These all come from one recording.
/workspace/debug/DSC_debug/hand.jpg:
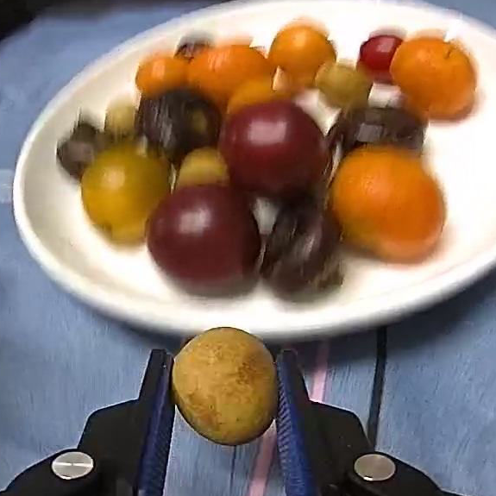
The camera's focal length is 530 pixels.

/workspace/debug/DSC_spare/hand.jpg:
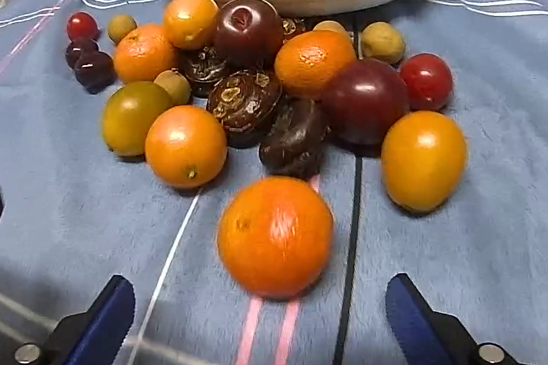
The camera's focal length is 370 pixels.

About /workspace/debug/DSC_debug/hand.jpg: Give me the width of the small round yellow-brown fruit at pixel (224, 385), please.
23 millimeters
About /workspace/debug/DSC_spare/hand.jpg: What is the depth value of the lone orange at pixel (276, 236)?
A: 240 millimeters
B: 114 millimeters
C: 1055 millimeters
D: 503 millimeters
B
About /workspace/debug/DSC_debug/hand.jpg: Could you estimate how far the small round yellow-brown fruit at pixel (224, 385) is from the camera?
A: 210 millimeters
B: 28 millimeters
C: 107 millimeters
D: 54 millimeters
C
